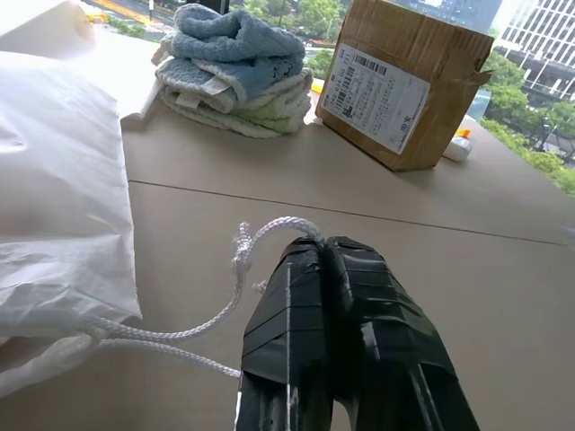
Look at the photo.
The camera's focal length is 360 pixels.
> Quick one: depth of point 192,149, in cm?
~30.9 centimeters
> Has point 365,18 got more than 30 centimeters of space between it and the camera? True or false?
true
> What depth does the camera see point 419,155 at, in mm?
~383 millimeters
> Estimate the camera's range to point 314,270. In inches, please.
~3.0 inches
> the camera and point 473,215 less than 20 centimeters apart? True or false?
false
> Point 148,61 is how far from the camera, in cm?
~42.9 centimeters
